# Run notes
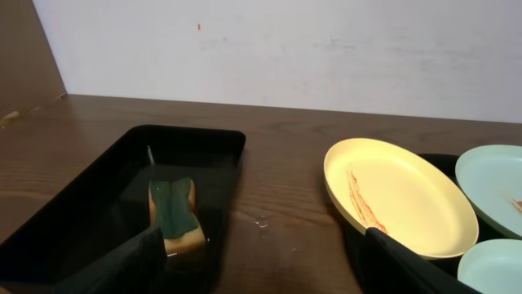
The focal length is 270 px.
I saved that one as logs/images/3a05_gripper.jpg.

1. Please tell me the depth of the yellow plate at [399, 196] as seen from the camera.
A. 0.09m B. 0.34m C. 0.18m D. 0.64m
B
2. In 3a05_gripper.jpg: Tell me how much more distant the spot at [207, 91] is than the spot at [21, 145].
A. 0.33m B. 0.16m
B
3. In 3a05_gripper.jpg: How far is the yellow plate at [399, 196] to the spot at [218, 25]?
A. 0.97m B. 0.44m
B
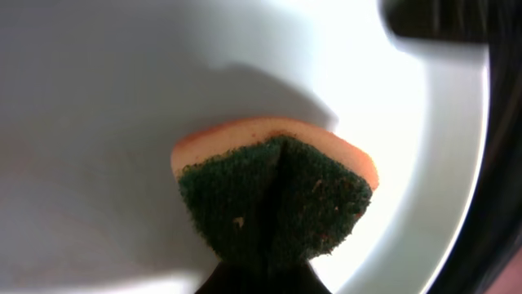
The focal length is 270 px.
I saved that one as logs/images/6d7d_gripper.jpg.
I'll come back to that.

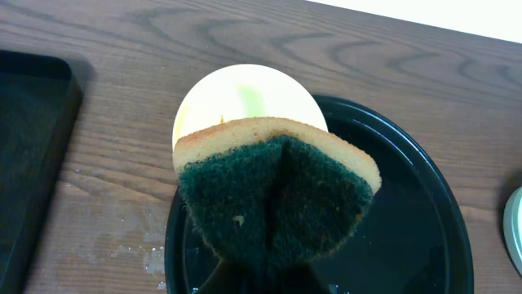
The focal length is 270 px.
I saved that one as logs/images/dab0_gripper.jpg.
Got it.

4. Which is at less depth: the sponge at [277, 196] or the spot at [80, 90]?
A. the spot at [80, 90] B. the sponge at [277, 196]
B
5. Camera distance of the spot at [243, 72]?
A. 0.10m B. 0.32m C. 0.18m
B
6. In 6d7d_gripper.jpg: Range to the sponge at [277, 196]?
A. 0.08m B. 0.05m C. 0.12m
A
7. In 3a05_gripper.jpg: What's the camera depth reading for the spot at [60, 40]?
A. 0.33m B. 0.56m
B
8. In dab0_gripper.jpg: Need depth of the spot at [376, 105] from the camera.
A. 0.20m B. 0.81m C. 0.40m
C
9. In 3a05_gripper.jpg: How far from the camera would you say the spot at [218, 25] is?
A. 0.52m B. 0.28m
A
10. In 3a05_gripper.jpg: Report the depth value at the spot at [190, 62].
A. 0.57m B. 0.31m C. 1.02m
A
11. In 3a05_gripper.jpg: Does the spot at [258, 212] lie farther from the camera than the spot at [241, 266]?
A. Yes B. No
A
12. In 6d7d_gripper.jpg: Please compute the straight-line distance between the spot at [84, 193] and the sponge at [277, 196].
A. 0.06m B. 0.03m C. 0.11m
A
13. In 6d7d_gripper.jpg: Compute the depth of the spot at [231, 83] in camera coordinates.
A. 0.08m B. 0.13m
A
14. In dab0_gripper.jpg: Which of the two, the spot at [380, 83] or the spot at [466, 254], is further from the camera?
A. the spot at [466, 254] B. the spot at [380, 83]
B
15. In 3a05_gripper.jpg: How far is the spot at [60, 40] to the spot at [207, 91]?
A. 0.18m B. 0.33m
B
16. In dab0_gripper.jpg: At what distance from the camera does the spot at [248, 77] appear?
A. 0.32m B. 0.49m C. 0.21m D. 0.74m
A
